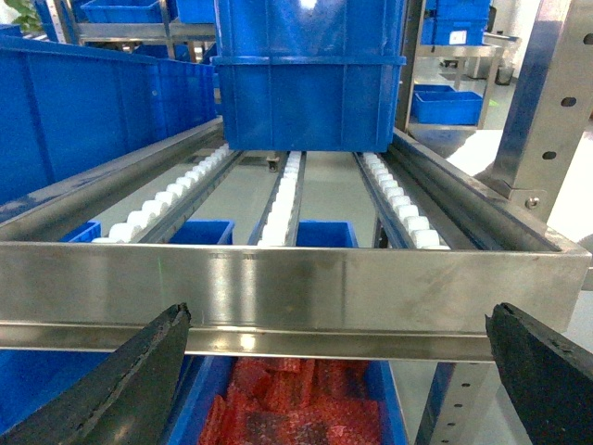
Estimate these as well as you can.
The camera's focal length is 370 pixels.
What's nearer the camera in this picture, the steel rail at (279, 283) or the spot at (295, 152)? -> The steel rail at (279, 283) is nearer.
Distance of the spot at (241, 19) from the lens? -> Approximately 63.7 cm.
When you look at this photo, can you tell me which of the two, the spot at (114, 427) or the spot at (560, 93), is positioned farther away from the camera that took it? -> Farther: the spot at (560, 93)
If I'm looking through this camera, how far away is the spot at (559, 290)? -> Somewhere near 25.9 cm.
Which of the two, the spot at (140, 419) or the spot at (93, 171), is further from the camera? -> The spot at (93, 171), it's more distant.
